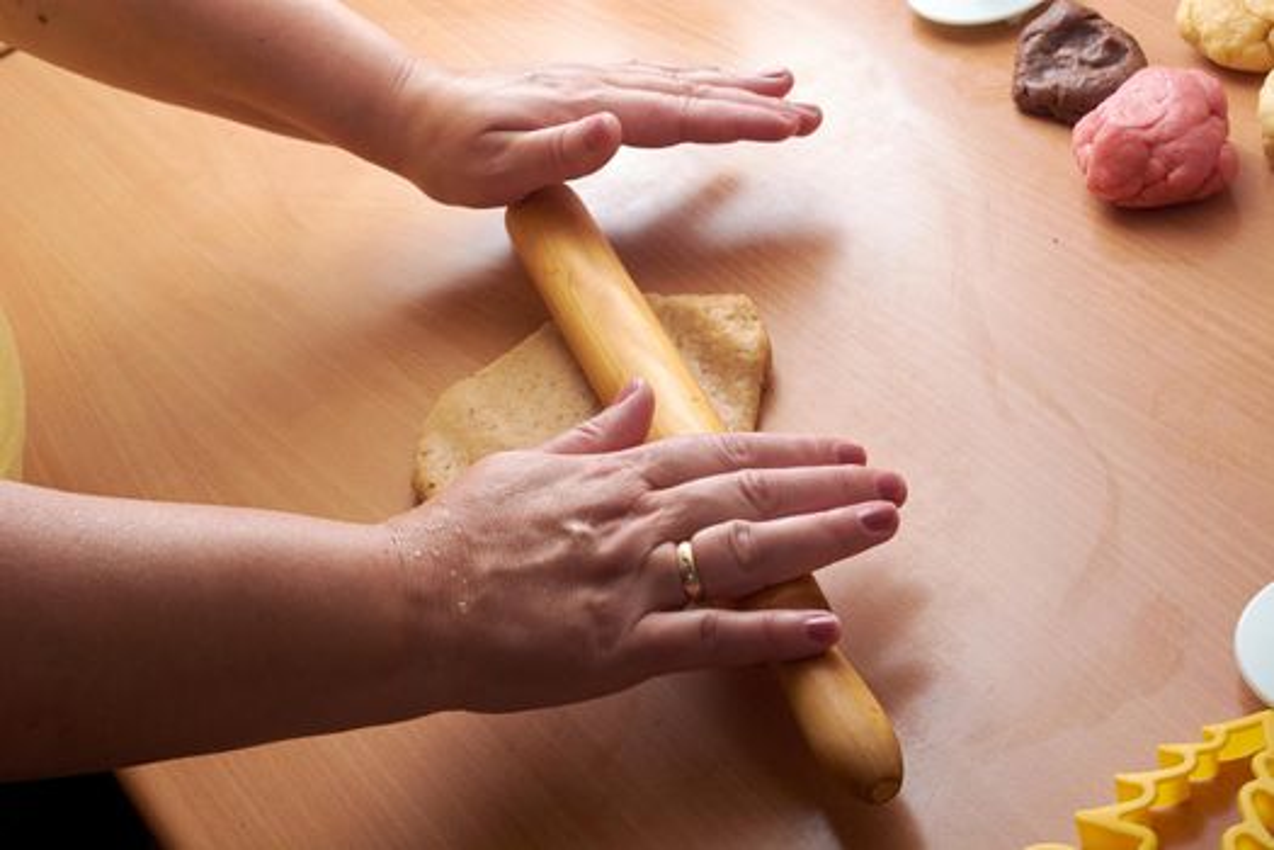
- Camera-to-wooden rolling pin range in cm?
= 77.7
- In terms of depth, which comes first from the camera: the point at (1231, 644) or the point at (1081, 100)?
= point at (1231, 644)
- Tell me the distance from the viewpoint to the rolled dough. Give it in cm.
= 83.6
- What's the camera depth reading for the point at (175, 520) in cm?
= 70.0
